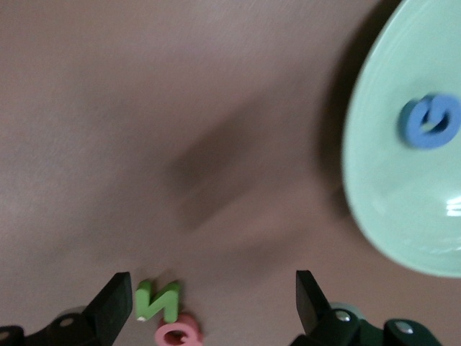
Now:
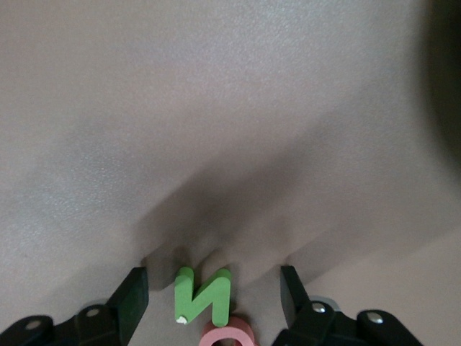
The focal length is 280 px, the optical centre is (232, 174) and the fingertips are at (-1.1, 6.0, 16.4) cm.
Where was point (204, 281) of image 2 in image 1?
[158, 291]
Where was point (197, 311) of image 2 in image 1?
[152, 312]
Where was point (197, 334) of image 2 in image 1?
[152, 327]
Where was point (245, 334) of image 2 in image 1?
[189, 327]
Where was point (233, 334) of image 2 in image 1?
[180, 327]
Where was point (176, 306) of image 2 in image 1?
[136, 310]
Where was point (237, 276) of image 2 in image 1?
[184, 287]
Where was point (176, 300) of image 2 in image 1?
[136, 306]
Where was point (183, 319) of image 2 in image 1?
[142, 318]
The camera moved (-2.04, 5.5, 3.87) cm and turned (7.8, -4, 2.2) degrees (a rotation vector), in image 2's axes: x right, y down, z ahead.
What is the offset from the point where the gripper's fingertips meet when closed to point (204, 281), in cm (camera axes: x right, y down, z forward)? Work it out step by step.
Match in image 1: (158, 291)
Lens distortion: small
With the camera's turn undone = (158, 291) rotated by (-7.8, 4, -2.2) degrees = (180, 339)
Parallax in y = 339 - 281 = 58 px
Pixels from centre = 339 - 174 = 165 px
Depth = (focal length × move down - pixels from centre × move ahead) / parallax = (280 × 5.5 - 165 × 3.87) / 58 = (1540 - 638.55) / 58 = 901.45 / 58 = 15.5 cm
Right of the camera = (x - centre x) × depth / focal length = (204 - 232) × 15.5 / 280 = -1.6 cm
Down from the camera = (y - centre y) × depth / focal length = (281 - 174) × 15.5 / 280 = 5.9 cm
From the fingertips = (right, down, depth) - fingertips = (-1.6, 5.9, 15.5) - (-1.1, 6.0, 16.4) = (-0.5, -0.1, -0.9) cm
Would closing now pinch that exact spot? yes
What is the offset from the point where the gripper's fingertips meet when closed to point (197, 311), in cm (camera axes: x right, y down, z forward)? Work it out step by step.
Match in image 1: (152, 312)
Lens distortion: small
With the camera's turn undone = (152, 312) rotated by (-7.8, 4, -2.2) degrees = (174, 363)
Parallax in y = 363 - 311 = 52 px
Pixels from centre = 363 - 174 = 189 px
Depth = (focal length × move down - pixels from centre × move ahead) / parallax = (280 × 5.5 - 189 × 3.87) / 52 = (1540 - 731.43) / 52 = 808.57 / 52 = 15.5 cm
Right of the camera = (x - centre x) × depth / focal length = (197 - 232) × 15.5 / 280 = -1.9 cm
Down from the camera = (y - centre y) × depth / focal length = (311 - 174) × 15.5 / 280 = 7.6 cm
From the fingertips = (right, down, depth) - fingertips = (-1.9, 7.6, 15.5) - (-1.1, 6.0, 16.4) = (-0.8, 1.6, -0.9) cm
Would closing now pinch that exact spot? maybe
